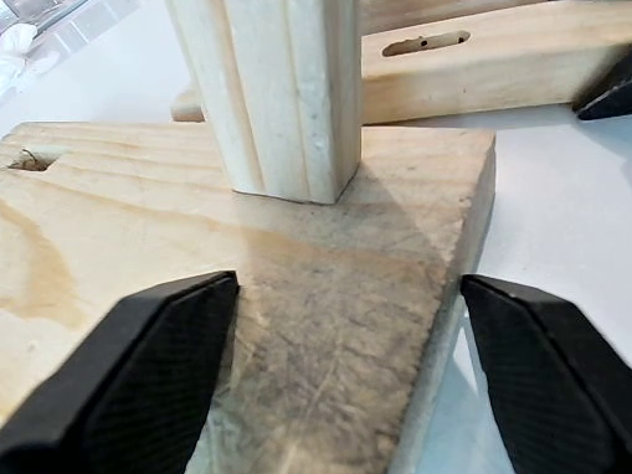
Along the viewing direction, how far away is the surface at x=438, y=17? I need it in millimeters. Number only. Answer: 175
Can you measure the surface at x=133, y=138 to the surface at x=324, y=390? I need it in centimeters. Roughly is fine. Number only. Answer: 14
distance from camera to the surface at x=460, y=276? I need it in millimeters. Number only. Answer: 92
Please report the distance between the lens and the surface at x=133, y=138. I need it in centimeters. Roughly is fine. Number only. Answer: 17
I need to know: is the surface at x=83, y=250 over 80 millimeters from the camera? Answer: yep
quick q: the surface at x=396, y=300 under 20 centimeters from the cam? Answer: yep
